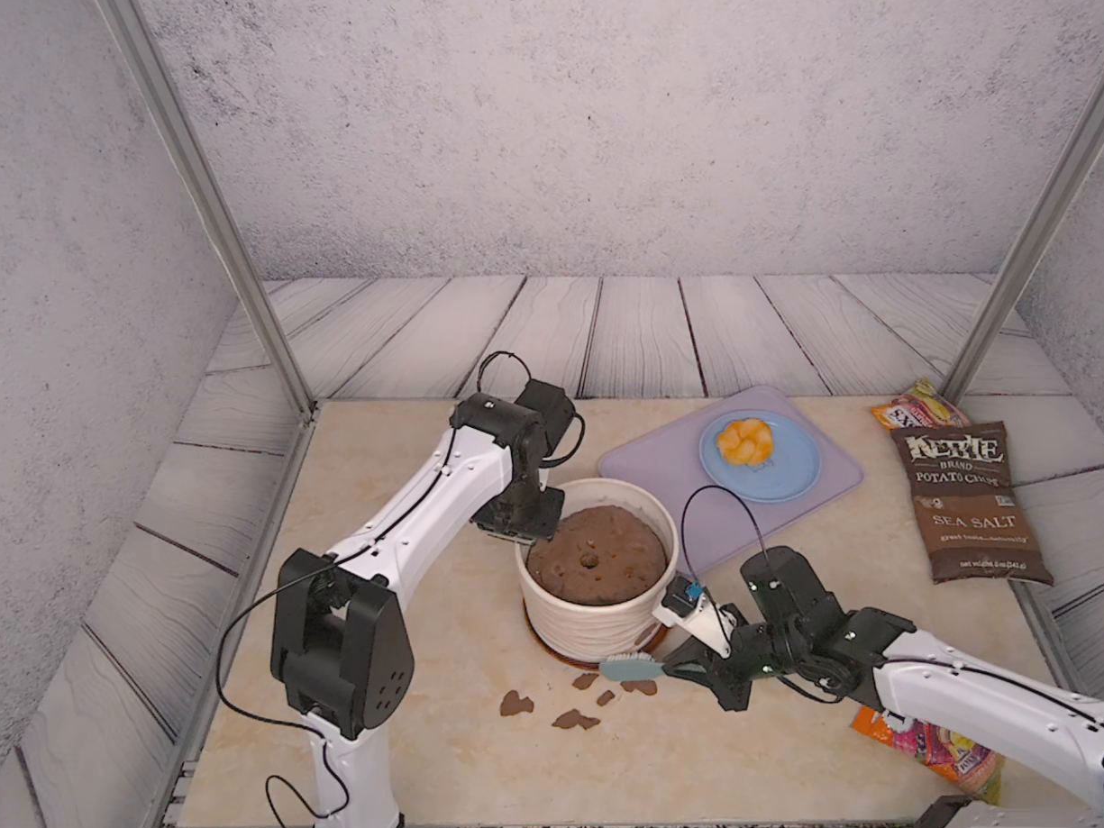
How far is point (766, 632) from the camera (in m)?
0.715
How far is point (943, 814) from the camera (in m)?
0.663
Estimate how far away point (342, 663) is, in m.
0.493
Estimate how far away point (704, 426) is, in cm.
116.3
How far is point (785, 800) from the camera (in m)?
0.811
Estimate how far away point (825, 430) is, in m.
1.184
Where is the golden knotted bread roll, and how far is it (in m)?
(745, 442), 1.123 m
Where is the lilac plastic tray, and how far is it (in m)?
(834, 472), 1.119 m
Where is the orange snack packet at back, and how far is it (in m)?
(920, 405), 1.180 m
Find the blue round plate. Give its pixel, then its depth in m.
(792, 469), 1.126 m
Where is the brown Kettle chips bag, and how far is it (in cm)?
(957, 475), 107.3 cm
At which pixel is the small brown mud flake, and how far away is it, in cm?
(571, 717), 87.3 cm
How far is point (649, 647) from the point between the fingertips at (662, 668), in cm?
10.5
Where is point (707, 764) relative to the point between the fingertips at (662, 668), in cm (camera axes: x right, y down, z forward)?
5.9, 12.9, 3.8
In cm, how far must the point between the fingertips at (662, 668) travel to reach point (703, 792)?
16.4
